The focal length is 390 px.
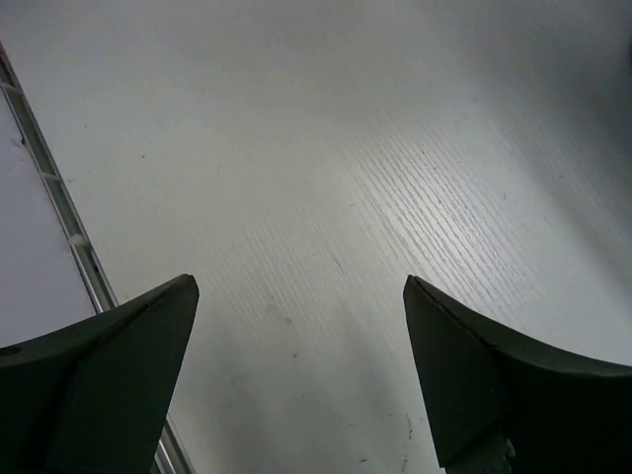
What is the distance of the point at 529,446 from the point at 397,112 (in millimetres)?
244

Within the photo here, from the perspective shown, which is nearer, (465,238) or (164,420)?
(164,420)

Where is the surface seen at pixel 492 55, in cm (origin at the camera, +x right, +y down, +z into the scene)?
(12.4, -13.2, 26.9)

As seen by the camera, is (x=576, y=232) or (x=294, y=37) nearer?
(x=576, y=232)

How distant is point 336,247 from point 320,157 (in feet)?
0.216

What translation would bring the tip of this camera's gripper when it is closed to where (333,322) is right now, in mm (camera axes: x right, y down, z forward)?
(18, 37, 110)

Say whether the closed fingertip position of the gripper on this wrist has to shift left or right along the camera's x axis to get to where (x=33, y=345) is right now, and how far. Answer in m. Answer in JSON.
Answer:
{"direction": "left", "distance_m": 0.054}

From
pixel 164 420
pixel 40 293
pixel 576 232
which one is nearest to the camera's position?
pixel 164 420

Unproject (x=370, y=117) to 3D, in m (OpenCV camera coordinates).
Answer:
(0.039, -0.090, 0.276)

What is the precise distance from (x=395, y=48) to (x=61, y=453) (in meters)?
0.296

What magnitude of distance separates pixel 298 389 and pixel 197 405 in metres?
0.073

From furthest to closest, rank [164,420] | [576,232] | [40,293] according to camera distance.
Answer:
1. [40,293]
2. [576,232]
3. [164,420]

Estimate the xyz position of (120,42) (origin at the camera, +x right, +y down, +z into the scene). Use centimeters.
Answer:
(-16.2, -16.6, 31.7)

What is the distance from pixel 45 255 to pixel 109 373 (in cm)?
26.4

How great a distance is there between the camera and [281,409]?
0.256 m

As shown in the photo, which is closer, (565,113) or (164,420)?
(164,420)

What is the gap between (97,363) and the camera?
0.084 meters

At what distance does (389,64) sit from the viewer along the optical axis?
279 mm

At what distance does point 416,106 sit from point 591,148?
0.384ft

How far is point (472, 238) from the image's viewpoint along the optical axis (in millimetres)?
254

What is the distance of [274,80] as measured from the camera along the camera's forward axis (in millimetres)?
291

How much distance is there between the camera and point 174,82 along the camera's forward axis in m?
0.304

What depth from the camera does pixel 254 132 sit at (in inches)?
11.33

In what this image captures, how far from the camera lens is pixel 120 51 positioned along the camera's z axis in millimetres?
316

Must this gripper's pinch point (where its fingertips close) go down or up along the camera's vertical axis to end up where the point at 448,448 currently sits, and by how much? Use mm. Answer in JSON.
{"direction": "down", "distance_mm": 39}

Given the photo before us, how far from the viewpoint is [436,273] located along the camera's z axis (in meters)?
0.254

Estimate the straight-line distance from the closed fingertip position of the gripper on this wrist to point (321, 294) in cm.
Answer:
11.6
